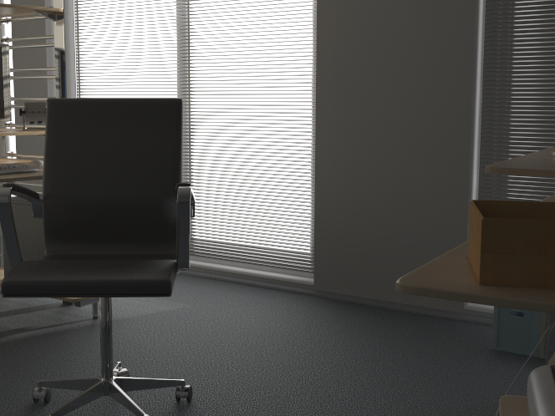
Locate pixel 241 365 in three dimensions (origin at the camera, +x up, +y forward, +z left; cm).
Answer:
(-62, 293, 14)

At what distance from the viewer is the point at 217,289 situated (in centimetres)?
407

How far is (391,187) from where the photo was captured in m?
3.69

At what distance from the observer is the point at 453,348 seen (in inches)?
125

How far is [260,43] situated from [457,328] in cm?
188

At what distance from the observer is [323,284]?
3.95 meters

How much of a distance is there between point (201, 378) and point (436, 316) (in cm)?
135

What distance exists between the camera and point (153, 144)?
2.58 m

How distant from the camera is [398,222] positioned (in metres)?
3.69

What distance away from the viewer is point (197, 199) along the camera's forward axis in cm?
439

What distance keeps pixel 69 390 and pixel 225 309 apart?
1.16m

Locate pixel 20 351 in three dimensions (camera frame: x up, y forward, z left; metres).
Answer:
(-0.60, 3.05, 1.07)

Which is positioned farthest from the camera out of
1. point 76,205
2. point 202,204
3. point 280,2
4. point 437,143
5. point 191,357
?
point 202,204

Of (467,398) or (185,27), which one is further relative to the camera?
(185,27)

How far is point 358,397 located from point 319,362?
35cm

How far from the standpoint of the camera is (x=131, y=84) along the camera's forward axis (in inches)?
179

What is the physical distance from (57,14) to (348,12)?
1.43 metres

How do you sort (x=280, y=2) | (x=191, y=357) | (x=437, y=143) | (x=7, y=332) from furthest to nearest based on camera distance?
1. (x=280, y=2)
2. (x=437, y=143)
3. (x=7, y=332)
4. (x=191, y=357)

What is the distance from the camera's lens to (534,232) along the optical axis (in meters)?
1.26

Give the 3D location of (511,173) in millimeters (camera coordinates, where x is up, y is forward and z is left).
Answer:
(79, 1715, -531)

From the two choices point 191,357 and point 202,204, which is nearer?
point 191,357

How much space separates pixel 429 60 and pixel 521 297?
2.47m
